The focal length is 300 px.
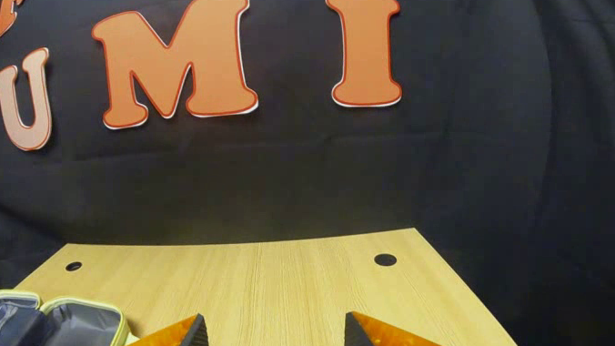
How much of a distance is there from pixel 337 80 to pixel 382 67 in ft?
0.354

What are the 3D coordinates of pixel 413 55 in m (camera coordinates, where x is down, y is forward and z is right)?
(-0.300, 0.586, 0.248)

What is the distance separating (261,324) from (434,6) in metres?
0.845

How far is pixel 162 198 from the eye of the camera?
0.656 metres

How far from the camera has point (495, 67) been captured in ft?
1.964

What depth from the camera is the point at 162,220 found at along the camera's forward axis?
68.2cm

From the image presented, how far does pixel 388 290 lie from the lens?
51.5 cm

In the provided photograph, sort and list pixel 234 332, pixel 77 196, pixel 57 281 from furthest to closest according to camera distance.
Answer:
pixel 77 196, pixel 57 281, pixel 234 332

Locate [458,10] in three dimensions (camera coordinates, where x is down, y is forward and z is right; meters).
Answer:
(-0.457, 0.546, 0.390)

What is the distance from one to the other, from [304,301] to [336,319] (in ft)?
0.255

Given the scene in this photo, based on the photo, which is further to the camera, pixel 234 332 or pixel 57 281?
pixel 57 281

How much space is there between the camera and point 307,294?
51.9cm

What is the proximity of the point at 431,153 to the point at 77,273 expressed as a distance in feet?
3.239

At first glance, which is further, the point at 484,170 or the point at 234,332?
the point at 484,170

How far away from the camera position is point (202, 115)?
1.928ft

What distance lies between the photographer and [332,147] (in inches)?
25.72

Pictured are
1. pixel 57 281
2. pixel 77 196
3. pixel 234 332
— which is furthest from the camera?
pixel 77 196

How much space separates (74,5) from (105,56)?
21.2 cm

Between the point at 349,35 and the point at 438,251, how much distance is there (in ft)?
2.336

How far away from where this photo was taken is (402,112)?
0.636m

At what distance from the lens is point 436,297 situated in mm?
473

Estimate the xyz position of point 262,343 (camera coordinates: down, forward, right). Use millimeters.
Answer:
(308, 389, -63)

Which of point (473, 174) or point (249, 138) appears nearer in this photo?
point (249, 138)
